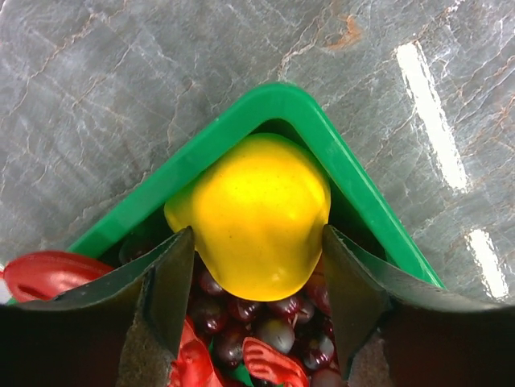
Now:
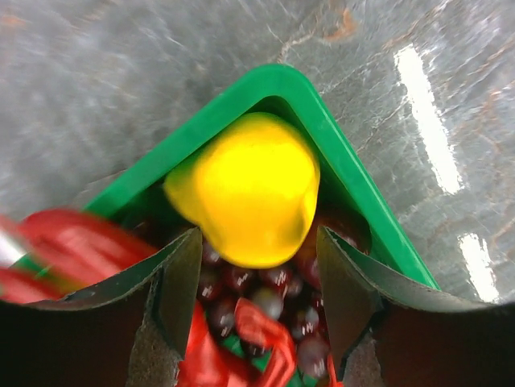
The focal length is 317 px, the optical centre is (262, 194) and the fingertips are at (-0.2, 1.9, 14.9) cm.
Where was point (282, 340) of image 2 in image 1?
[295, 373]
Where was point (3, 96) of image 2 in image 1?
out of view
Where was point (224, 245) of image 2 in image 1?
[228, 279]
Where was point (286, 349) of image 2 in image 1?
[298, 382]
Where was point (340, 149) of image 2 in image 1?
[351, 172]
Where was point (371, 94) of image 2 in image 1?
[380, 104]
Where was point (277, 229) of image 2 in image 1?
[285, 257]
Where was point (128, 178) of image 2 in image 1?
[125, 204]
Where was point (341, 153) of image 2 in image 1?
[352, 177]
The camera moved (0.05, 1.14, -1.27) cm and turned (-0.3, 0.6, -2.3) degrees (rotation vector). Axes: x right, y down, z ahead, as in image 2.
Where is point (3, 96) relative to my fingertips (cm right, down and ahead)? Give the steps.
In image 1: out of view, so can't triangulate
Estimated depth ≈ 18.7 cm
Right of the camera ≈ -15.5 cm
Down from the camera ≈ -5.9 cm
Offset = (right, down, depth) - fingertips = (-15.5, -5.9, 18.7) - (-0.2, 1.9, 14.9) = (-15.3, -7.8, 3.8) cm
Is that point where the fingertips would close? no
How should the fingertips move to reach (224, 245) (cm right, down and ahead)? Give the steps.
In image 1: (228, 279)
Lens distortion: small
With the camera's turn undone = (228, 279) rotated by (0.3, -0.6, 2.3) degrees = (221, 276)
Disparity in y = 276 - 245 = 31 px
Pixels from centre = 276 - 194 = 82 px
Depth = (focal length · move down - pixels from centre · move ahead) / disparity = (317 · 1.14 - 82 · (-1.27)) / 31 = (361.38 - (-104.14)) / 31 = 465.52 / 31 = 15.0 cm
Right of the camera = (x - centre x) · depth / focal length = (224 - 262) · 15.0 / 317 = -1.8 cm
Down from the camera = (y - centre y) · depth / focal length = (245 - 194) · 15.0 / 317 = 2.4 cm
Offset = (right, down, depth) - fingertips = (-1.8, 2.4, 15.0) - (-0.2, 1.9, 14.9) = (-1.6, 0.5, 0.1) cm
Is that point where the fingertips would close? yes
